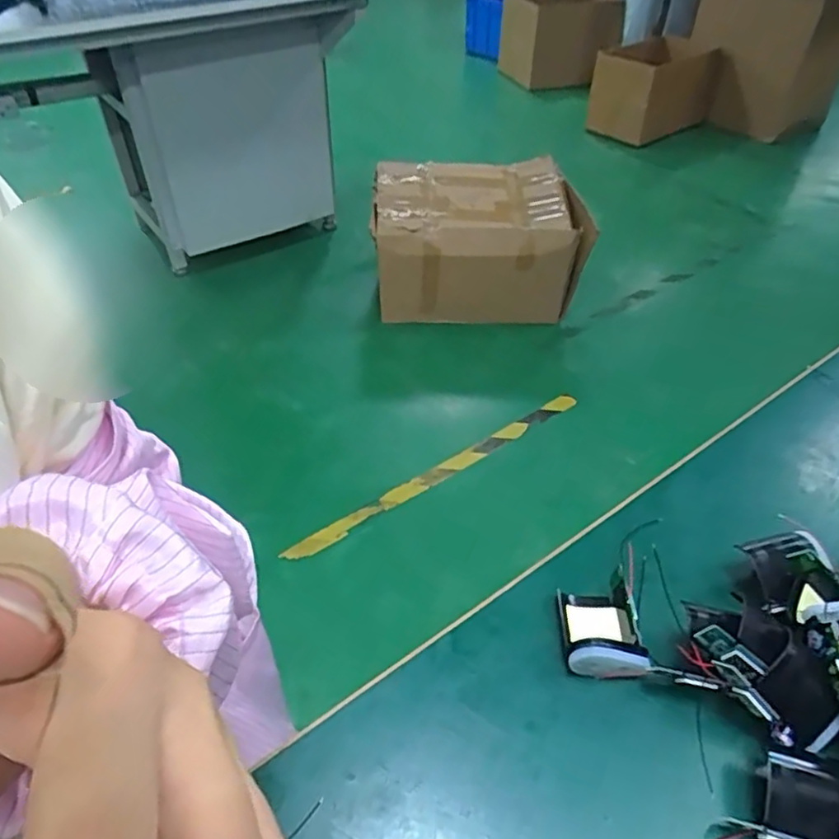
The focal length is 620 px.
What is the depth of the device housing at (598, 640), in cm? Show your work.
Endpoints: (561, 650), (647, 650)
Actual size ≈ 4.0 cm
Size in the image = 647 - 561 = 86 px
Depth = focal length · actual size / size in the image = 620 · 4.0 / 86 = 28.8 cm
